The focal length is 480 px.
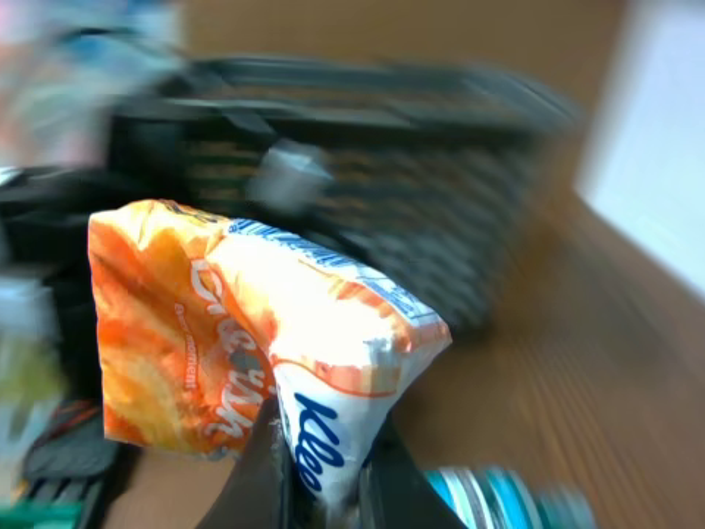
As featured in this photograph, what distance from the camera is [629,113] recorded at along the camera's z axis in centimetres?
83.4

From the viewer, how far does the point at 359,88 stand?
62.5cm

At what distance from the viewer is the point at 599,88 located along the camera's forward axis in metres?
0.867

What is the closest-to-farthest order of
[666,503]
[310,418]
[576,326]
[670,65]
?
[310,418], [666,503], [576,326], [670,65]

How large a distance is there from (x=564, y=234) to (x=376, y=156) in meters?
0.586

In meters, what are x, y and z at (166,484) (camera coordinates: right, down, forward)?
(-0.158, 0.186, 0.391)

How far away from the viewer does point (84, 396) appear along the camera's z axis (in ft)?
1.272

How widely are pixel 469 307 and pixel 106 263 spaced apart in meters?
0.447

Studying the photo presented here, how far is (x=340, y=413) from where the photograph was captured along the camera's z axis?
71 mm

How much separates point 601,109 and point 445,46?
32.2 cm

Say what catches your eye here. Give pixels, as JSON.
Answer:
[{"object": "packet", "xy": [259, 353]}]

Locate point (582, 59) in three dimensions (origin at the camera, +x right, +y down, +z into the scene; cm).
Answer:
(38.5, -34.6, 83.3)

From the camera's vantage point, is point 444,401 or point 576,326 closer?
point 444,401

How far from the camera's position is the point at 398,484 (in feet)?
0.211

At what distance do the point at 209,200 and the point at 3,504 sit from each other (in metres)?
0.286

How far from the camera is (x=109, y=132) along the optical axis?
0.999ft

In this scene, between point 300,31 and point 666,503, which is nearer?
point 666,503

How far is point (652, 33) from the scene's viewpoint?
0.781m
